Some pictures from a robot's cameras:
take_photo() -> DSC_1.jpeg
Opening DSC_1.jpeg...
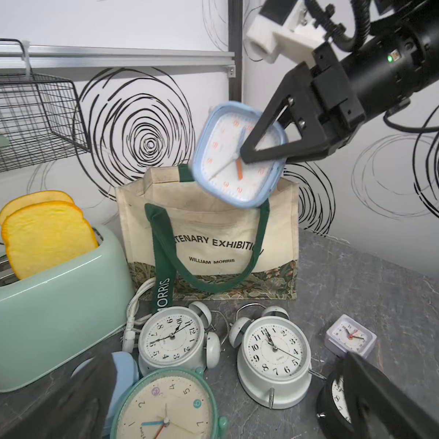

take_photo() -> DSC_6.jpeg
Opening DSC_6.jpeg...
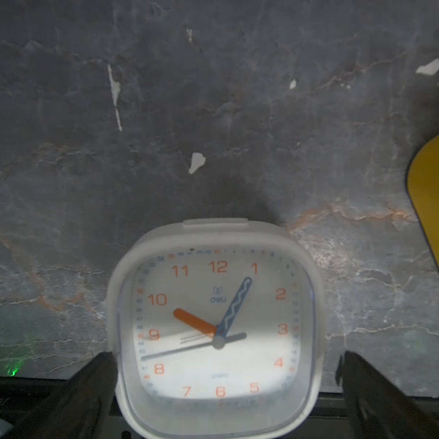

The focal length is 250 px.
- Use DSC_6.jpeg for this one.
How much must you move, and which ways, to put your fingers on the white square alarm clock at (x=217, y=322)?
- Left by 0.5 cm / up by 0.1 cm / forward by 1.6 cm
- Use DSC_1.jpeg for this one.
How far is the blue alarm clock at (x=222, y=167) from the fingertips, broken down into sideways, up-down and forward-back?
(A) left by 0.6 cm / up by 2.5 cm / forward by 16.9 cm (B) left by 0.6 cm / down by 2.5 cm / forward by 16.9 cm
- A
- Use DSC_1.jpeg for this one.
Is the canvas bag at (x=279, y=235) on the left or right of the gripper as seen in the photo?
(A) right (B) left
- A
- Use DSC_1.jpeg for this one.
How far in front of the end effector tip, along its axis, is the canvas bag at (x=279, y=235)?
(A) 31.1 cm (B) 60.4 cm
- A
